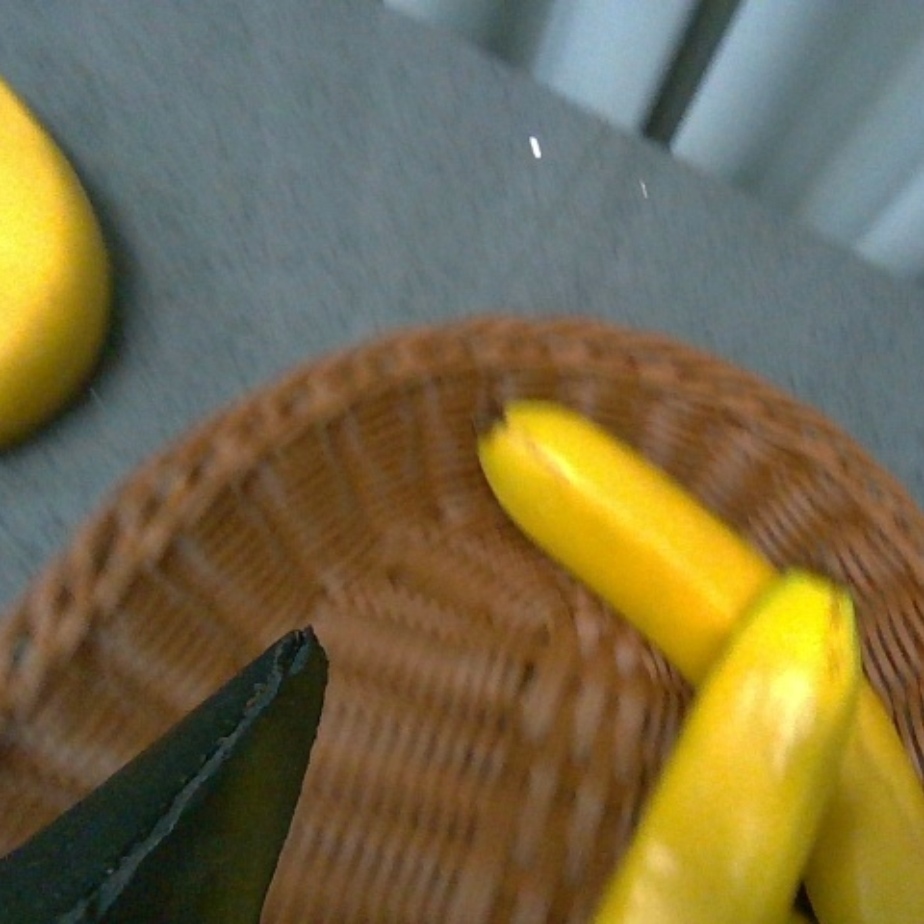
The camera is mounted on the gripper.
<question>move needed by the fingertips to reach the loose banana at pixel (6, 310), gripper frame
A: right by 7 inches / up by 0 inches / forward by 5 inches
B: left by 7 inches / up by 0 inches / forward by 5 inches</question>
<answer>B</answer>
